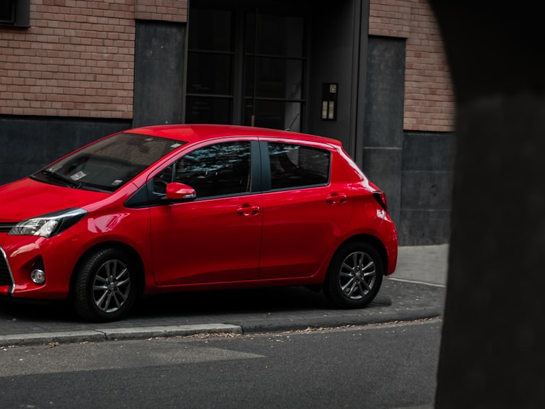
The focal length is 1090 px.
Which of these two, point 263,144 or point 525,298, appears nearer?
point 525,298

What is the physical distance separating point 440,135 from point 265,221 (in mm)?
7124

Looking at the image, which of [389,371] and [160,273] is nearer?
[389,371]

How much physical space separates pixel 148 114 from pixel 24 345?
6352 millimetres

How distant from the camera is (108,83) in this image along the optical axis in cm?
1359

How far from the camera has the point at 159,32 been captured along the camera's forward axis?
1380 centimetres

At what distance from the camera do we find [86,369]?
7072mm

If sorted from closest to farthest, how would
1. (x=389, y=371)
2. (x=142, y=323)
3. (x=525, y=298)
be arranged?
(x=525, y=298) < (x=389, y=371) < (x=142, y=323)

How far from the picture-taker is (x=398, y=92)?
1566 centimetres

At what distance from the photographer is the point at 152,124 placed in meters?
13.8

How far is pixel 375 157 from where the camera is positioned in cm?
1551

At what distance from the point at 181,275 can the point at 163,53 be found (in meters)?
5.38

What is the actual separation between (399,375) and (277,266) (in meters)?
2.69

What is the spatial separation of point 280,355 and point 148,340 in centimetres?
112

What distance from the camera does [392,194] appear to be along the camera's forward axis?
51.2 ft

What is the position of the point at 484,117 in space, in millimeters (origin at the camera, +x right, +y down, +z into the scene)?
(274, -112, 1407)

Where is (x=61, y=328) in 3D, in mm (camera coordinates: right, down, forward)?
(-1640, 966, 8435)

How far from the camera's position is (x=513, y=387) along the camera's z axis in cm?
137

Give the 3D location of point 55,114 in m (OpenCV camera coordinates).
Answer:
(-2.68, -1.10, 13.33)

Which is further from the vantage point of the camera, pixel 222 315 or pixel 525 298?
pixel 222 315

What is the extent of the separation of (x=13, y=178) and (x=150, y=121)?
191cm

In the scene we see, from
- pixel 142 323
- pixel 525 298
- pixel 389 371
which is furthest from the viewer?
pixel 142 323

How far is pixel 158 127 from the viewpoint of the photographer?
10188 mm
